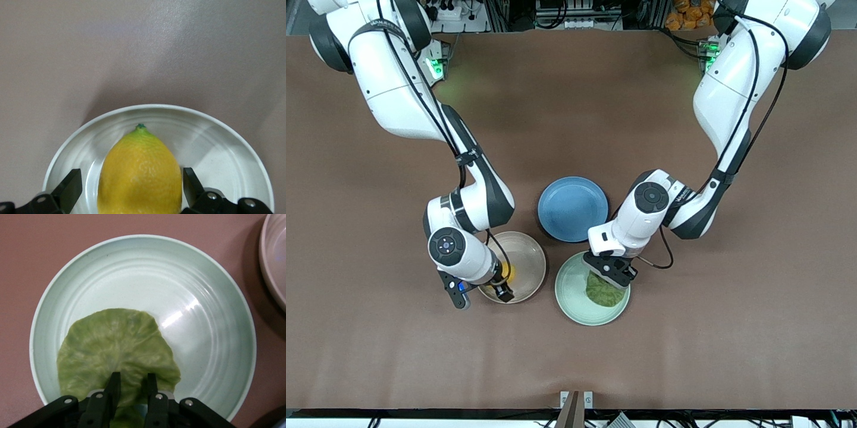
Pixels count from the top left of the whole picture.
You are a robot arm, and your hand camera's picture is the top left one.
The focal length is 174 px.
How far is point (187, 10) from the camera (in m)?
0.14
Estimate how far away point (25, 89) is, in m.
0.16
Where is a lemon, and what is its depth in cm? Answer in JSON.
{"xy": [139, 173], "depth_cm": 11.6}
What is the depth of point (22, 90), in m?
0.16
